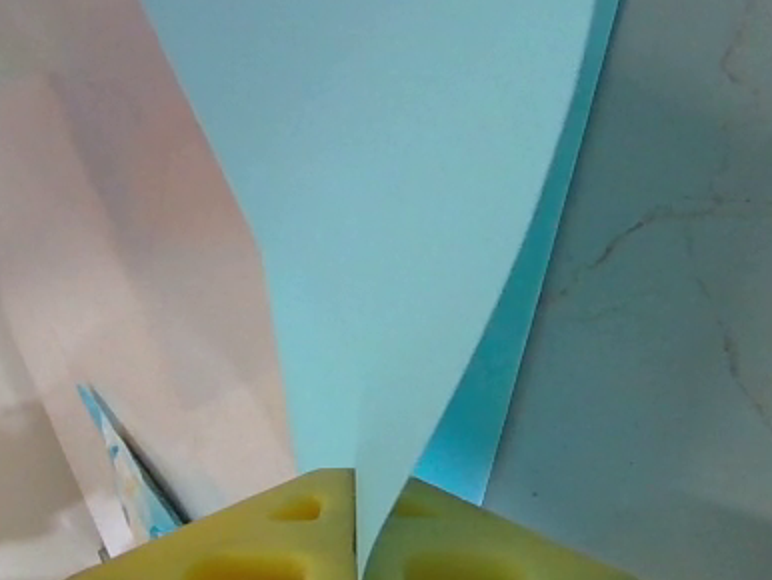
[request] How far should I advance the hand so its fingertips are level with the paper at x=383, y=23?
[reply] 0.05 metres
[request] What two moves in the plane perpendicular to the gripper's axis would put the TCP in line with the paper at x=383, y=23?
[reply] 0.00 metres to the right and 0.05 metres up
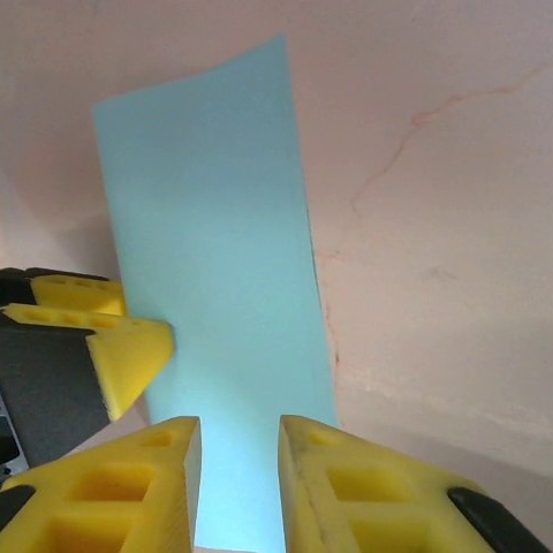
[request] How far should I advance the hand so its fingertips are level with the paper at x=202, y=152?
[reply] 0.11 metres
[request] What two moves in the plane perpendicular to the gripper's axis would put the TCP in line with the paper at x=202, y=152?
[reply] 0.01 metres to the left and 0.04 metres up
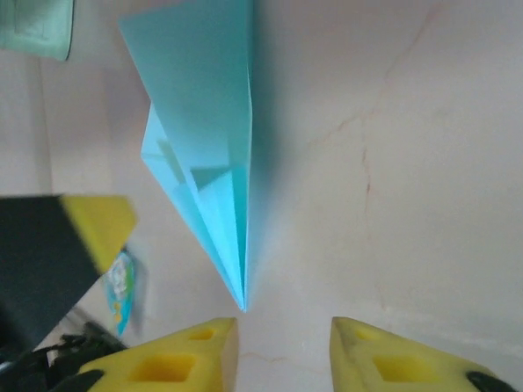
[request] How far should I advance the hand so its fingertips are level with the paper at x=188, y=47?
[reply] 0.15 metres
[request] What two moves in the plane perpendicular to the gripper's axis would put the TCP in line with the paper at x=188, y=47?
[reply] 0.06 metres to the left and 0.07 metres up
